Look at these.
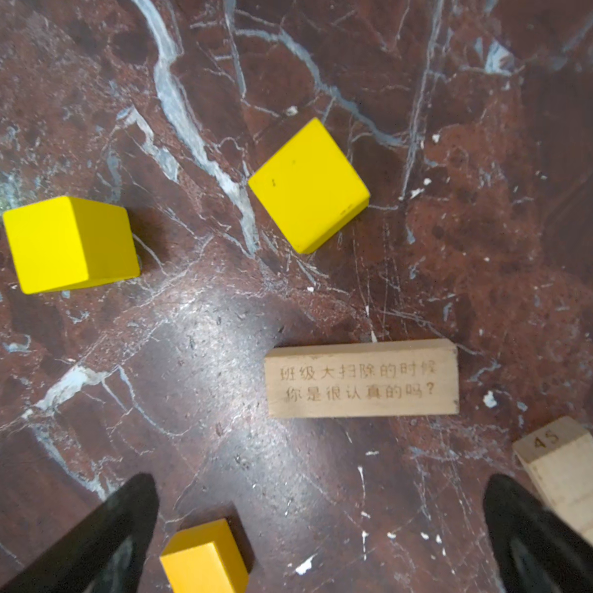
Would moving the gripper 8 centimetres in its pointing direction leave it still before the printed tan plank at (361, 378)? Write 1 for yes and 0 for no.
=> 0
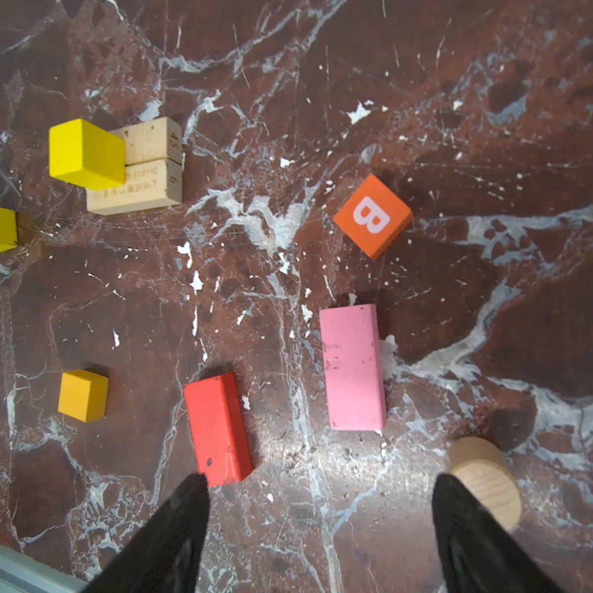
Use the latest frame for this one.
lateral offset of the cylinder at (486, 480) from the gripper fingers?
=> 7.2 centimetres to the right
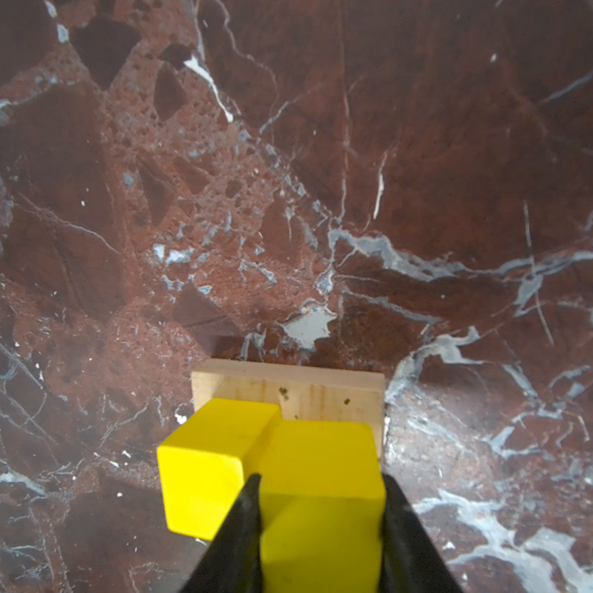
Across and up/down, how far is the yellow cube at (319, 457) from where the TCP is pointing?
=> 0.2 centimetres to the right, 1.1 centimetres up
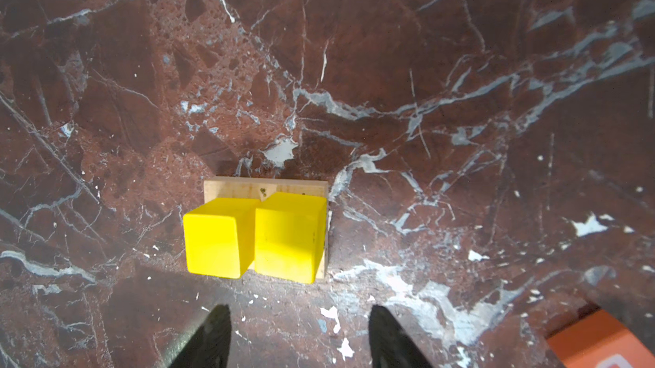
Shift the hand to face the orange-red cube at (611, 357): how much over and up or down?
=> 14.3 centimetres to the right, 3.8 centimetres down
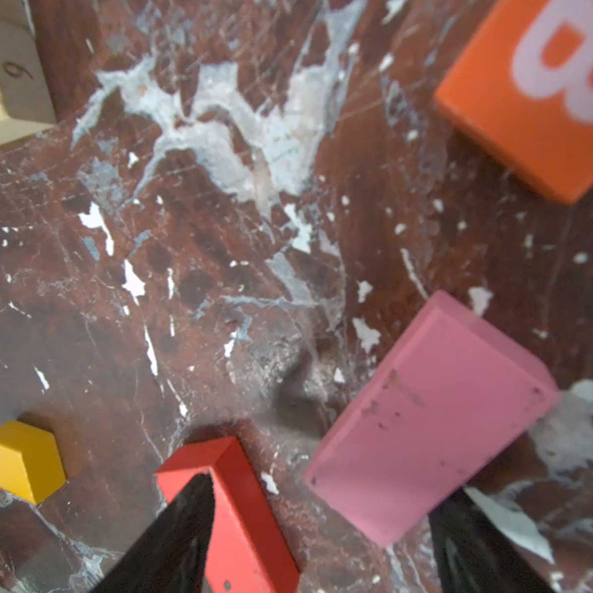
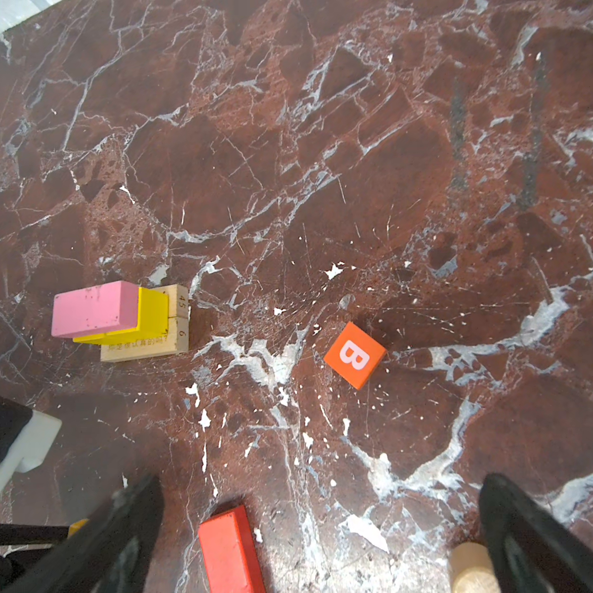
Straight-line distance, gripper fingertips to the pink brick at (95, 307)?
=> Approx. 20.3 centimetres
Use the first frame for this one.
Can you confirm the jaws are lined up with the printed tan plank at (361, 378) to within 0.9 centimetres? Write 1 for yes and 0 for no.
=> 0
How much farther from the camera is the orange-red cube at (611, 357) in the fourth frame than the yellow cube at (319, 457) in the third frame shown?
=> 2.9 centimetres
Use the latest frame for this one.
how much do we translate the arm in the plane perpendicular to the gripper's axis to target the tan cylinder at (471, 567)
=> 7.8 centimetres to the right, 9.9 centimetres down
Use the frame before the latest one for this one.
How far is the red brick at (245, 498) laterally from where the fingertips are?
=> 2.3 centimetres to the left
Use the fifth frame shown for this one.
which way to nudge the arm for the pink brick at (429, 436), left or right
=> Right
